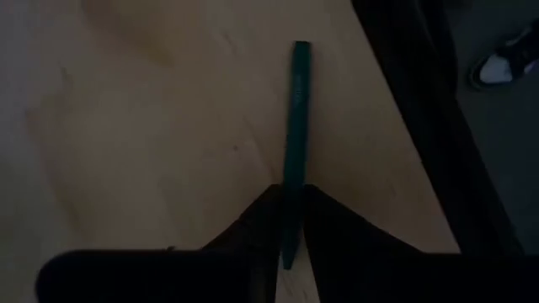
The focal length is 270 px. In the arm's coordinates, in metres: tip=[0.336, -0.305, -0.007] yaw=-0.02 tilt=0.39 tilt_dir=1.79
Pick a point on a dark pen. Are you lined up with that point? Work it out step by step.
Dark pen: at (293, 151)
Where the gripper would land: (296, 201)
Error right in the image ≈ 0.000 m
Error up in the image ≈ 0.020 m
Image right, in the arm's axes = (cos(yaw), sin(yaw)) = (cos(-0.02), sin(-0.02)) = (1.000, -0.020)
Image up, in the arm's axes = (-sin(yaw), cos(yaw)) = (0.020, 1.000)
Move = error right × image right + error up × image up = 0.000 × (1.000, -0.020) + 0.020 × (0.020, 1.000) = (0.000, 0.020) m
New position = tip + move = (0.336, -0.305) + (0.000, 0.020) = (0.336, -0.285) m
Length of the move = √(0.000² + 0.020²) = 0.02000 m
Lined up (within 0.02 m)? 0.02000 ≥ 0.02, so no
